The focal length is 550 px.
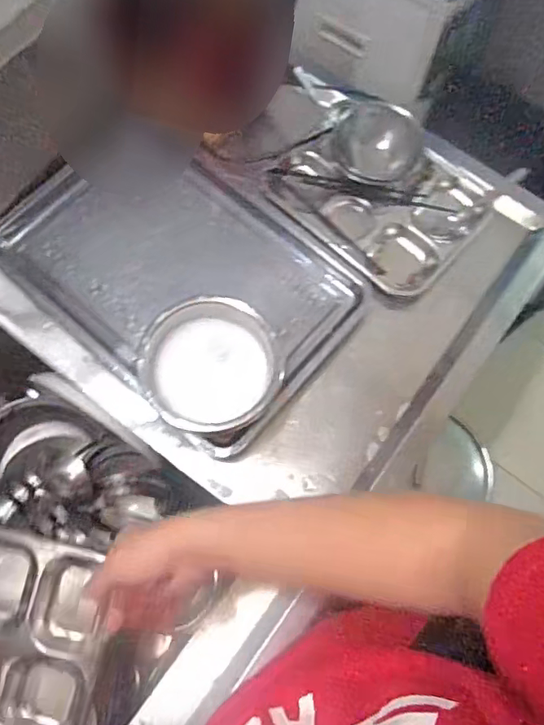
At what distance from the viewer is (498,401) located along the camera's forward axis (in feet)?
5.815

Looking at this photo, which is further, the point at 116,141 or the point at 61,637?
the point at 116,141

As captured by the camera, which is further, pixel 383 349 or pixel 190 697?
pixel 383 349

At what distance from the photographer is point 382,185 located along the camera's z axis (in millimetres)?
834

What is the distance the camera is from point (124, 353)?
74.0cm

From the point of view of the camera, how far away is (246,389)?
0.701 metres

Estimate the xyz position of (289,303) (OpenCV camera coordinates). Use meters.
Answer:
(0.024, -0.083, 0.777)

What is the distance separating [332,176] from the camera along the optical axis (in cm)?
81.9

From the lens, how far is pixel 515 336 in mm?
1754

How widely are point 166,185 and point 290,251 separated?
20.8 cm

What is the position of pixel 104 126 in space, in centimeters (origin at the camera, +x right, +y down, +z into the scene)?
(-25.0, -35.2, 81.6)

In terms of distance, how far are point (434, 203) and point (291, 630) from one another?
0.633m

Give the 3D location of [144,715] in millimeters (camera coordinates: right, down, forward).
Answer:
(-147, 408, 621)

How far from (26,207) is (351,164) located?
48.3 cm

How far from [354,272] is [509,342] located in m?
1.179

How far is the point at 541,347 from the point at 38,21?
1.592 metres

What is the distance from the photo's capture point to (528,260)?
80.4 cm

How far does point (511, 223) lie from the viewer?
81.0cm

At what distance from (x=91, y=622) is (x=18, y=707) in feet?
0.422

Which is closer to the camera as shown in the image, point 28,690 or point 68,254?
point 28,690

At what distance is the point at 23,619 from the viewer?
2.174 ft
